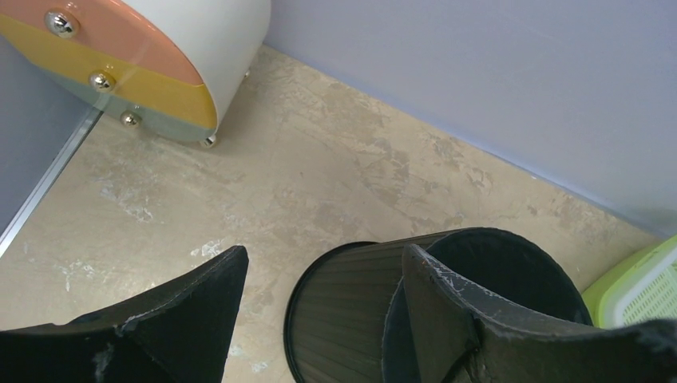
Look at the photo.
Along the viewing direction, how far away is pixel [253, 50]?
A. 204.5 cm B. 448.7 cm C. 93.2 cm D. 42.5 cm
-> D
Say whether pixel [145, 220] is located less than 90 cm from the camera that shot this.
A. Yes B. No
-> A
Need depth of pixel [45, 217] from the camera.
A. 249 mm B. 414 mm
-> B
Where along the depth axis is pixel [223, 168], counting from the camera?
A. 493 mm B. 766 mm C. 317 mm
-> A
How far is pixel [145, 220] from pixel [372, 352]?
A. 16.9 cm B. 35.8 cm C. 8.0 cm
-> B
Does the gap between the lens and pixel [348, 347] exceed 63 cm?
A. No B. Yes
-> A
